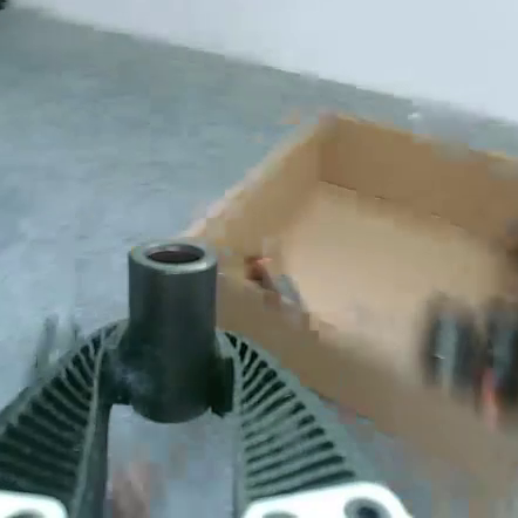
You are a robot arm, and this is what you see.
To grasp the sleeve, the gripper must open about 18 millimetres.
